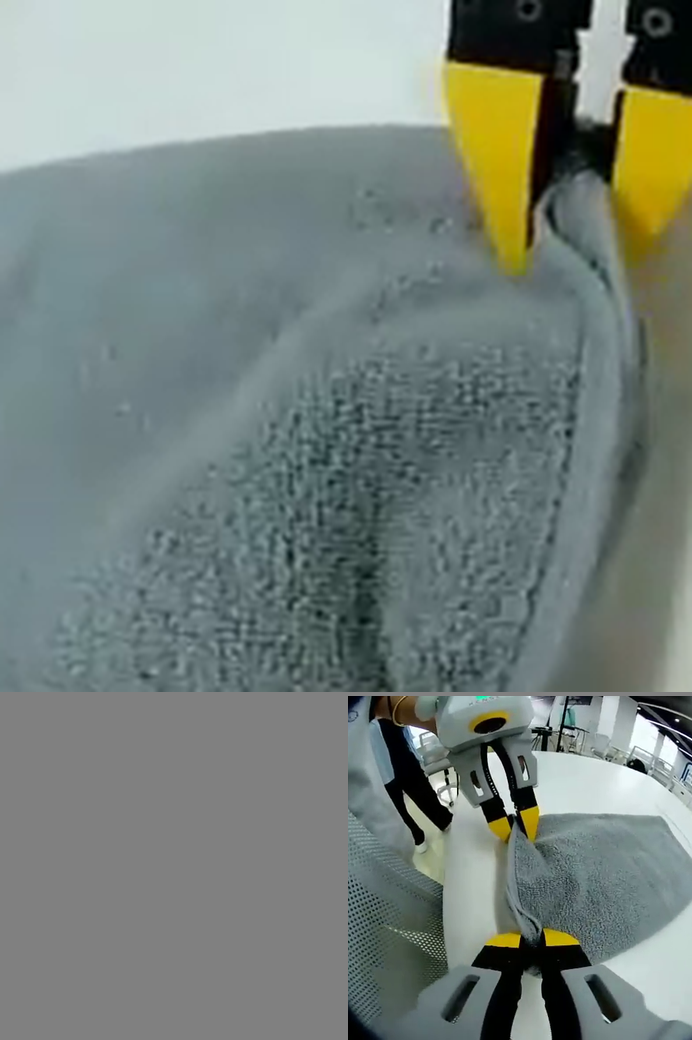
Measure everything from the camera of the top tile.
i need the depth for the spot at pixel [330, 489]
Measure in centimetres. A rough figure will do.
Roughly 13 centimetres.

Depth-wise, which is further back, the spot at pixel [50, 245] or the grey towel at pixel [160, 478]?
That's the spot at pixel [50, 245].

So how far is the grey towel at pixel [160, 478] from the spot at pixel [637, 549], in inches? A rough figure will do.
Just about 4 inches.

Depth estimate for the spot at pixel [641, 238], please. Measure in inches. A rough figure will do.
It's 5 inches away.

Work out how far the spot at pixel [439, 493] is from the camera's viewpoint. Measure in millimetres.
128 millimetres, roughly.

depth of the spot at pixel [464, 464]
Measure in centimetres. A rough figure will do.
13 centimetres from the camera.

